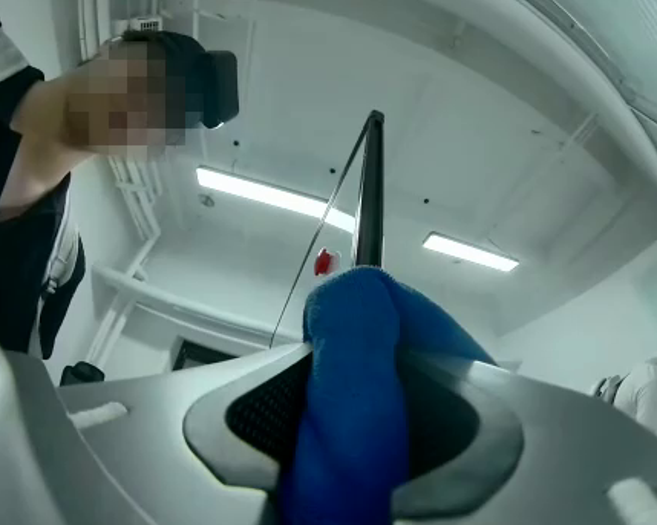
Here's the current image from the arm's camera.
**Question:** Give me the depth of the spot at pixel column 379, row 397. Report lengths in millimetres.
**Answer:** The camera is 81 mm from the spot at pixel column 379, row 397.

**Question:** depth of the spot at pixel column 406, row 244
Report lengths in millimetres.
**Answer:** Looks like 2411 mm.

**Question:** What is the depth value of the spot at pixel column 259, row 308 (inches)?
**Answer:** Depth: 93.3 in.

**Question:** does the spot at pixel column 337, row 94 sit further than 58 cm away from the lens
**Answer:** yes

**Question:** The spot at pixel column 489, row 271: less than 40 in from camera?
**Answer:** no

